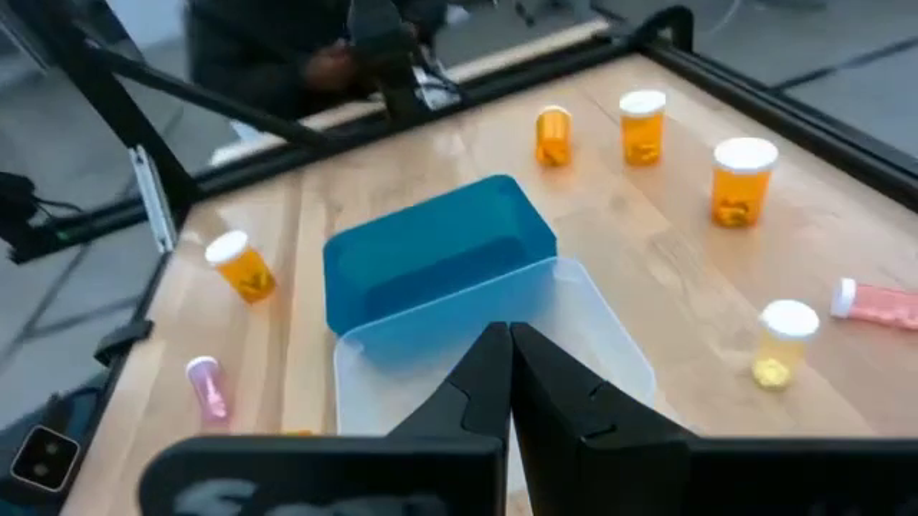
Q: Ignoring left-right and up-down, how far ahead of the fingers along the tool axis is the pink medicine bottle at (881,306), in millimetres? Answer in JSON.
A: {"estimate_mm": 173}
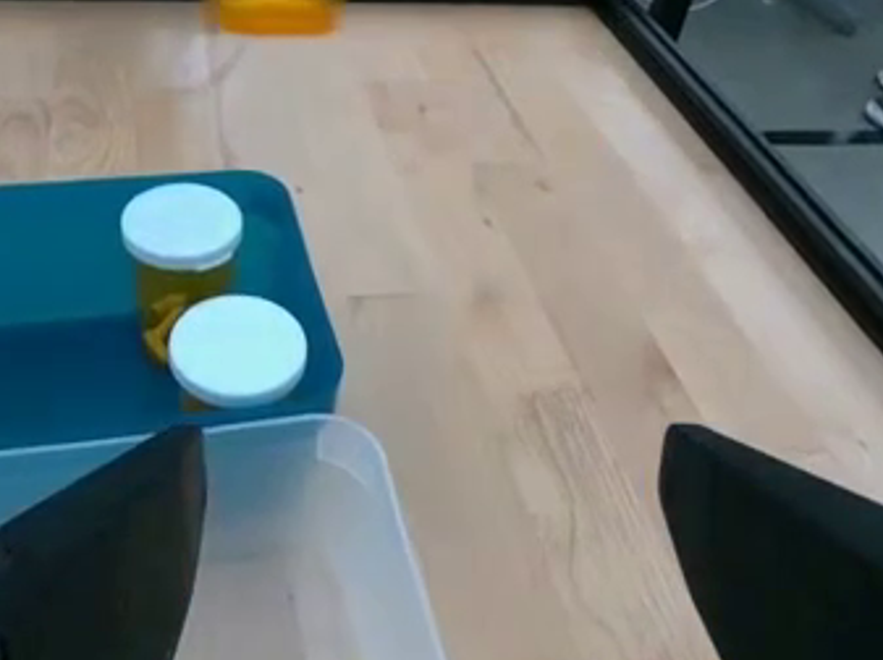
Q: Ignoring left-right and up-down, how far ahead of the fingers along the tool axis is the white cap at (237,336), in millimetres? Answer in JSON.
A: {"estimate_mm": 163}
